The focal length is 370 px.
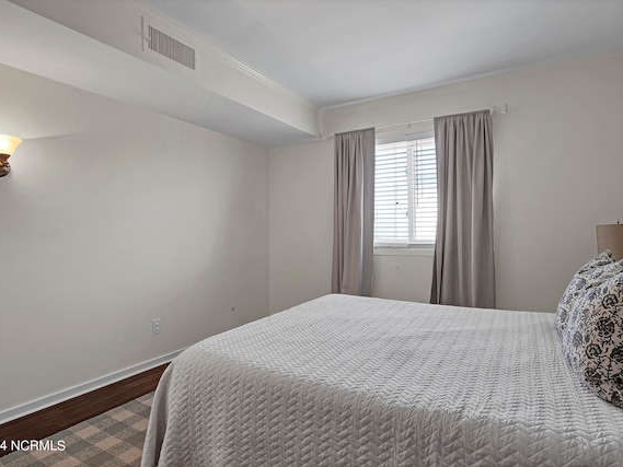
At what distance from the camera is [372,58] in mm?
3008

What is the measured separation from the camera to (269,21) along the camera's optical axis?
248 centimetres

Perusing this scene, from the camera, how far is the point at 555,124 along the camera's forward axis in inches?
123

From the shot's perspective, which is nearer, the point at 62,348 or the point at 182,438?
the point at 182,438

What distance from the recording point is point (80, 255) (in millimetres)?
2763

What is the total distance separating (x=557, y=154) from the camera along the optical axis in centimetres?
312

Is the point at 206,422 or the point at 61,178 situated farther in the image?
the point at 61,178

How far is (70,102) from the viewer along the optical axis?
8.88 feet

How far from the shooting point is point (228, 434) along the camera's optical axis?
1421mm

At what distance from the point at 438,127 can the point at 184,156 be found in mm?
2458

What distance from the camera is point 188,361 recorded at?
64.1 inches

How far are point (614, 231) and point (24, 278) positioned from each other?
3.88 m

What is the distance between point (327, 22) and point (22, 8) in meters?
1.68

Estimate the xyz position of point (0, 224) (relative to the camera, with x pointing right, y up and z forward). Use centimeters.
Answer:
(-194, 5, 235)

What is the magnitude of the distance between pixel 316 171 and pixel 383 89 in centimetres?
117

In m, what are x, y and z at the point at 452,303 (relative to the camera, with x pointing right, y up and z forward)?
(1.32, -0.65, 3.44)

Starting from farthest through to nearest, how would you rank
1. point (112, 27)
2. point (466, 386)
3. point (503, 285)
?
1. point (503, 285)
2. point (112, 27)
3. point (466, 386)

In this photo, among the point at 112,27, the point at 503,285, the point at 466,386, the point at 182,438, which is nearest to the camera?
the point at 466,386

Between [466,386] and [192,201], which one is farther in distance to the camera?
[192,201]

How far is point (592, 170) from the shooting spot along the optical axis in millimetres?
3003

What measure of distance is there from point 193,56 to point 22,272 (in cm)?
185

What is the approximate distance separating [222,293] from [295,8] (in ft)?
9.27

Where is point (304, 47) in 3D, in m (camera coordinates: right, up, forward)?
(-0.05, 1.42, 2.83)
